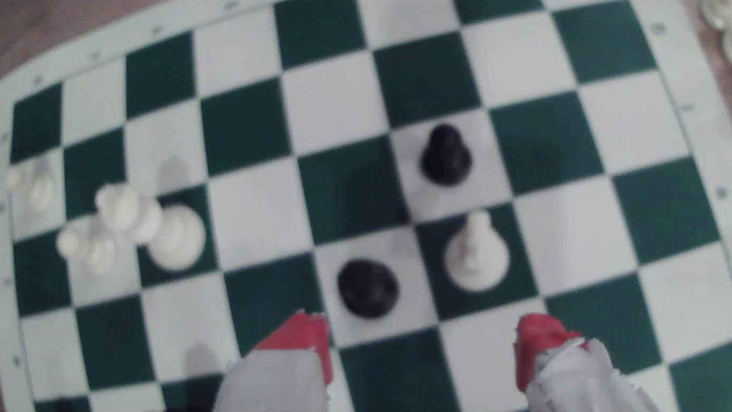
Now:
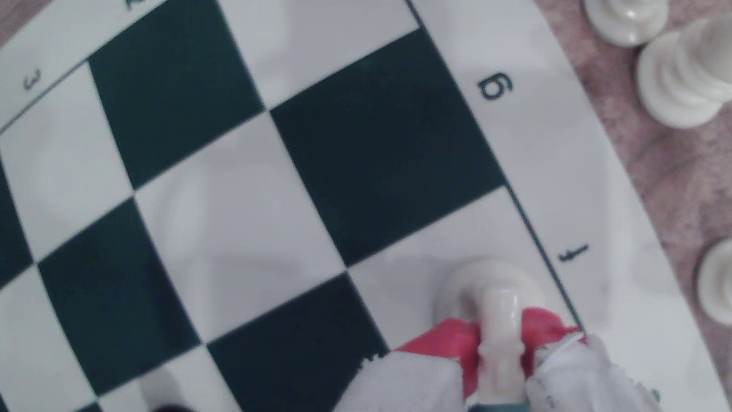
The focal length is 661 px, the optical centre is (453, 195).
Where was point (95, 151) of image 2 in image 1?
[439, 5]
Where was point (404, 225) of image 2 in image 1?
[610, 77]
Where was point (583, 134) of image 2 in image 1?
[696, 60]
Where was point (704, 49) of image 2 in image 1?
out of view
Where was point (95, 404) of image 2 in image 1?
[389, 139]
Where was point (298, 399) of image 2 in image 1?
[538, 150]
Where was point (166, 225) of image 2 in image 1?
[480, 49]
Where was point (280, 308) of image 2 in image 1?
[539, 101]
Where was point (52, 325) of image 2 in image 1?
[373, 88]
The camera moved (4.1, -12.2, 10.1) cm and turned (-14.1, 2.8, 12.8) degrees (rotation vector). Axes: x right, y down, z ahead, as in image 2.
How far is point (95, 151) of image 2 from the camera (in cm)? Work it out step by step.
Match in image 1: (439, 5)
Lens distortion: too large to triangulate
Estimated depth ≈ 13.0 cm
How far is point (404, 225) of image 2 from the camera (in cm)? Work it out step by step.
Match in image 1: (610, 77)
Lens distortion: too large to triangulate
Estimated depth ≈ 13.0 cm
